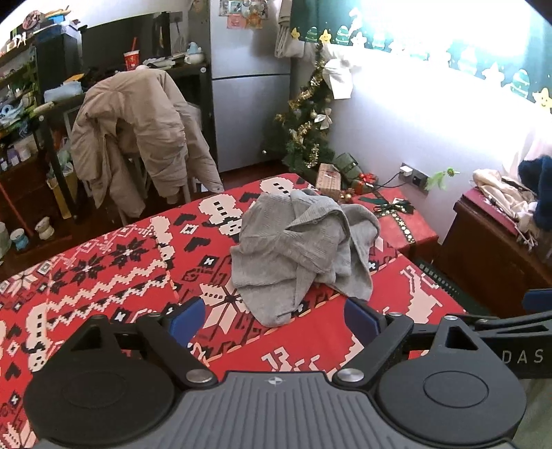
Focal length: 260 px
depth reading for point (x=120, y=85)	0.630 meters
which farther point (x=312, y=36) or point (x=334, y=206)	Point (x=312, y=36)
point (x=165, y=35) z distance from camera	1.202 meters
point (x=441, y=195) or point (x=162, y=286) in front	Point (x=162, y=286)
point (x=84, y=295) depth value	0.294 meters
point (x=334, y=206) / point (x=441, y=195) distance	0.844 meters
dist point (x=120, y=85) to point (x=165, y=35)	1.067 meters
